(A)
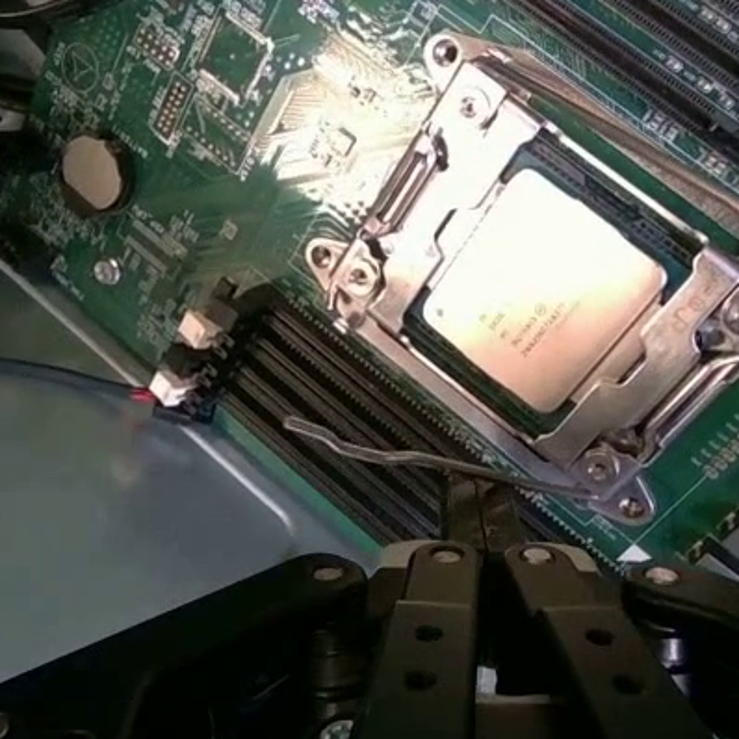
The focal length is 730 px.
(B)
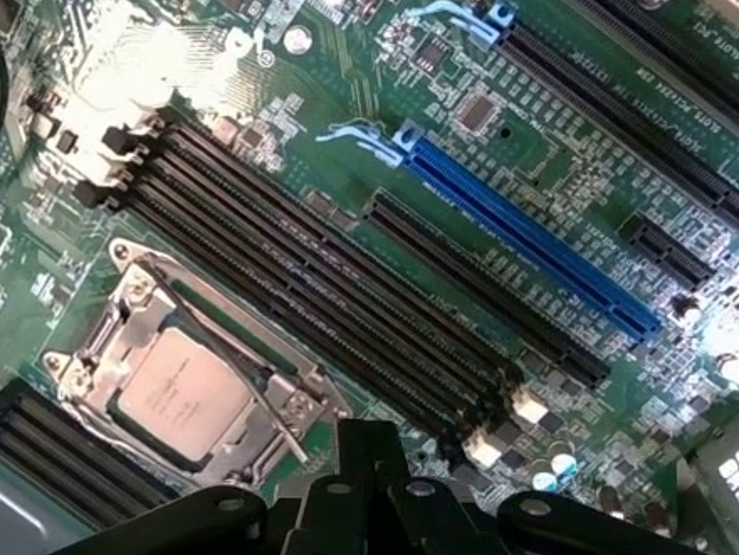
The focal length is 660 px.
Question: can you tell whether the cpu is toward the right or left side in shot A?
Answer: right

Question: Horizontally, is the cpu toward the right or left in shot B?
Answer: left

